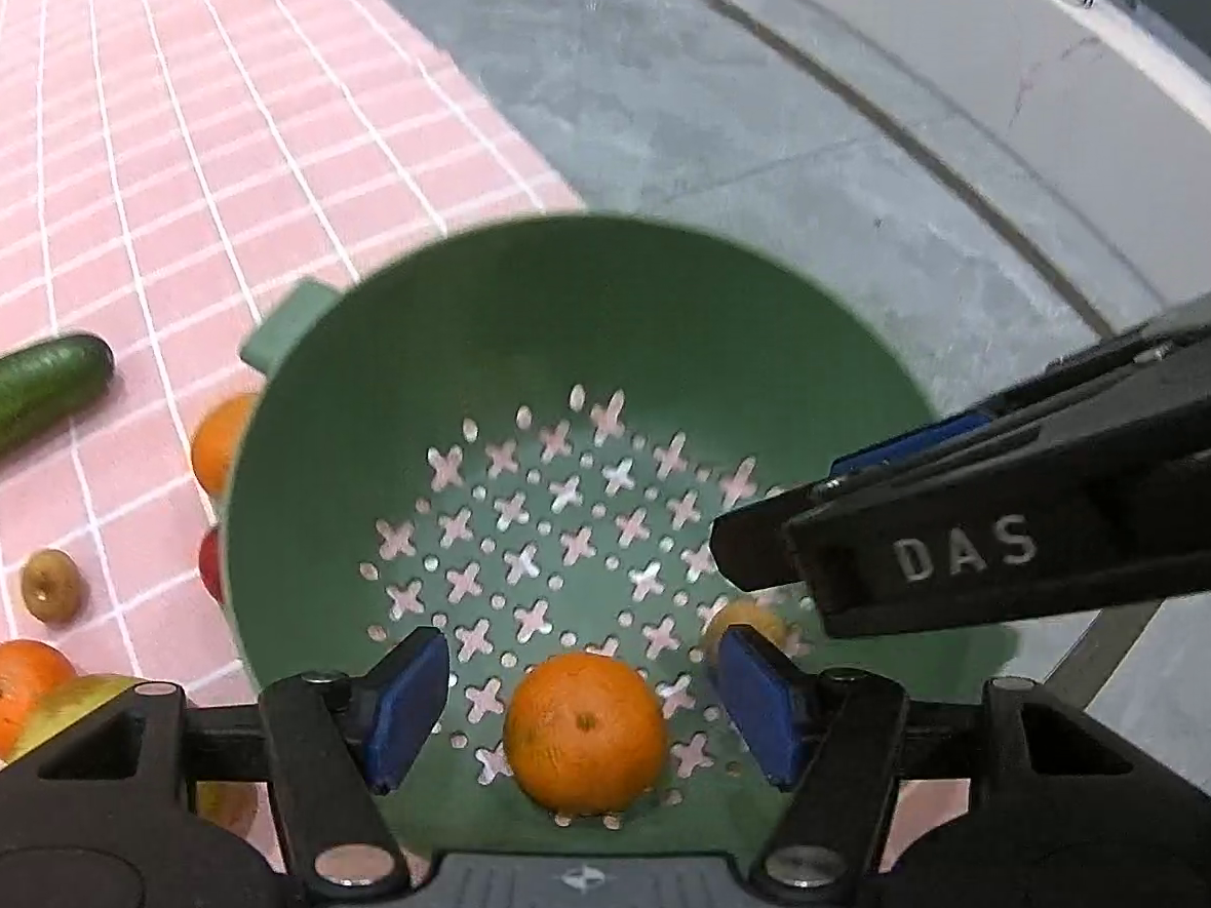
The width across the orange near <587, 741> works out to 2 inches.
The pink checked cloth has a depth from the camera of 15 inches.
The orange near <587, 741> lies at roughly 8 inches from the camera.
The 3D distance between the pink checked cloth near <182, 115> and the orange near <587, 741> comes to 16 inches.
